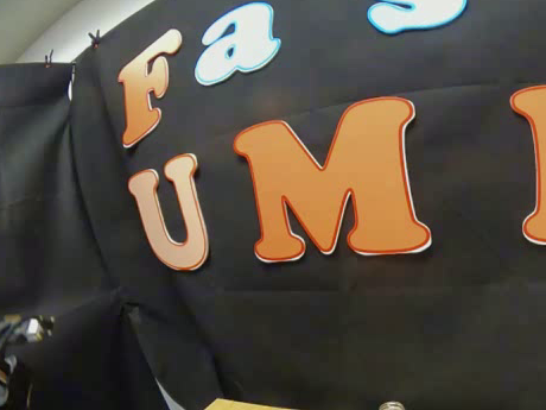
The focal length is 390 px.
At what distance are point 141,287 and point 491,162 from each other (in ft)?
3.144

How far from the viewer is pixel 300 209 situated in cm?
72.1

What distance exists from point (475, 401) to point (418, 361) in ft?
0.501

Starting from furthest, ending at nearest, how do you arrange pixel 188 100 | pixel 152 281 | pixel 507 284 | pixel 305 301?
pixel 152 281 → pixel 188 100 → pixel 305 301 → pixel 507 284

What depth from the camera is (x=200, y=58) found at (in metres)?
0.842

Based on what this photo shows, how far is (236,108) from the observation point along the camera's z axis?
0.788 meters

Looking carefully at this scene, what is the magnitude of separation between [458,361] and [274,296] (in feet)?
1.331

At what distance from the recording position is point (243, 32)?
0.773 metres

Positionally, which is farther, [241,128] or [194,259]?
[194,259]

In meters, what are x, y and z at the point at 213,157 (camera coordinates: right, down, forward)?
(-0.136, -0.121, 0.831)

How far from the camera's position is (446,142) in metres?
0.568

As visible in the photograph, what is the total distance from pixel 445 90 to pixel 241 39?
46.1cm

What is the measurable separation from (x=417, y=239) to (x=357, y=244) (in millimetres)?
110

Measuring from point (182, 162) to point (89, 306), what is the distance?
538 millimetres

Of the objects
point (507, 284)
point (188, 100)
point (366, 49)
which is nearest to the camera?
point (507, 284)

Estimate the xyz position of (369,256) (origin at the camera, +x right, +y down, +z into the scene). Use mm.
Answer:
(172, 103, 655)

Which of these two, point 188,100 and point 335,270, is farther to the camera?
point 188,100

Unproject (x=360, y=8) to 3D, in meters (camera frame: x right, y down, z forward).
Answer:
(0.119, -0.437, 0.636)

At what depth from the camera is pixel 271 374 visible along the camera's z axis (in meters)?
0.827

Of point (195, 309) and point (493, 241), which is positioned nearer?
point (493, 241)

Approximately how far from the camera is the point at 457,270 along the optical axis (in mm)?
570

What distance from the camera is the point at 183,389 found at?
105.7cm

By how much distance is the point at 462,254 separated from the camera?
1.851 feet
